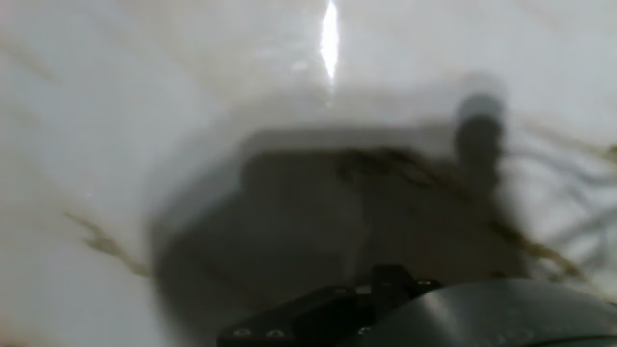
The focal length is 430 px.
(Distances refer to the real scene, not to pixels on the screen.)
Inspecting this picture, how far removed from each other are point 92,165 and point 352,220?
140 mm

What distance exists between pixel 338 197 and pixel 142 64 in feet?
0.396

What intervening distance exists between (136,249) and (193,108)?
83 millimetres

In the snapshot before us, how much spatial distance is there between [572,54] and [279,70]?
151 millimetres

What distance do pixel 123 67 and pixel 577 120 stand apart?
0.774ft

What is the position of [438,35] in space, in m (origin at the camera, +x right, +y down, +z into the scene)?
(0.062, -0.071, 0.221)

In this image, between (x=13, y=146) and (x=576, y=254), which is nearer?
(x=13, y=146)

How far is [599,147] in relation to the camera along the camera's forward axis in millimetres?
234

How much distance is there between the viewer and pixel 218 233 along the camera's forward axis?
236 millimetres

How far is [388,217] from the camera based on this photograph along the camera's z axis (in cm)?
23.7

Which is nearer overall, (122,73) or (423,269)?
(122,73)

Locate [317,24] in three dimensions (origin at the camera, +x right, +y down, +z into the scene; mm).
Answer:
(1, -75, 218)

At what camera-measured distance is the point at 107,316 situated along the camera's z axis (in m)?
0.244

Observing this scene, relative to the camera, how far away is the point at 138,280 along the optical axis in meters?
0.240

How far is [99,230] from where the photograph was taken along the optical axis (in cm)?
23.4

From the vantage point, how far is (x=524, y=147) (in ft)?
0.764

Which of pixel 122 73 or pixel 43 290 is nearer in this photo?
pixel 122 73

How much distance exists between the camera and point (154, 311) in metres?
0.244

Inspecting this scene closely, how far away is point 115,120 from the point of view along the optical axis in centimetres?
22.3

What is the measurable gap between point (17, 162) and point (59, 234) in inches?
1.68

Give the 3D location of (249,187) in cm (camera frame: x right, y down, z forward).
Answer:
(-3.5, 0.6, 23.2)
